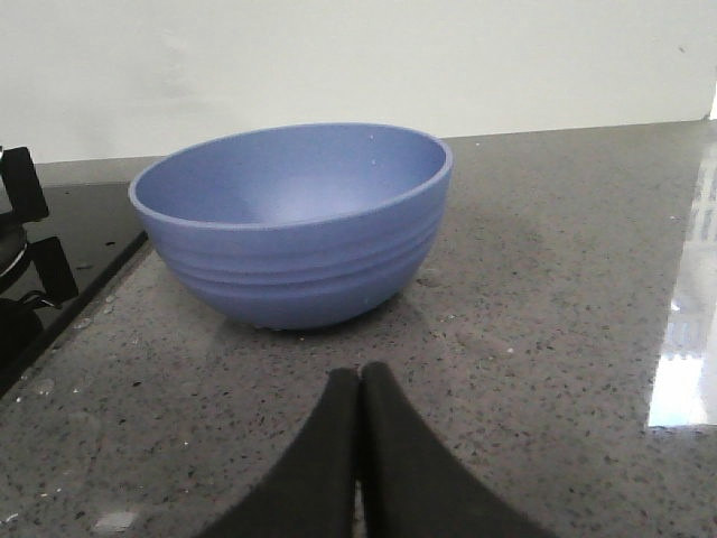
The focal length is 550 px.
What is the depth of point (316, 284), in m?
0.215
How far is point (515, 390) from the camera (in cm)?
21.7
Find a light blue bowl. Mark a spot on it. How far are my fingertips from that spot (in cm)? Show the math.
Where the fingertips would meet: at (366, 406), depth ≈ 11.7 cm
Light blue bowl: at (295, 226), depth ≈ 19.7 cm
Forward = object depth − fingertip depth = 19.7 − 11.7 = 8.0 cm
Right of the fingertips ≈ -2.5 cm
Down from the fingertips ≈ -4.3 cm
Distance = √(forward² + right² + down²) = √(8.0² + (-2.5)² + (-4.3)²) = 9.4 cm
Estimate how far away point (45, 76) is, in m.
0.543
